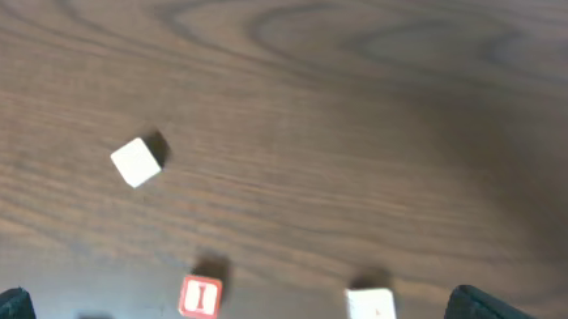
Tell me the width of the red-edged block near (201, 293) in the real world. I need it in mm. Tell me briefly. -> Best guess: 33 millimetres.
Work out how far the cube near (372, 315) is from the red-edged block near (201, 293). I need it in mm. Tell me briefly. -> Straight line: 141 millimetres.
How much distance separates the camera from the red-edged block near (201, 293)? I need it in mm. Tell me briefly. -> 346 millimetres or so.
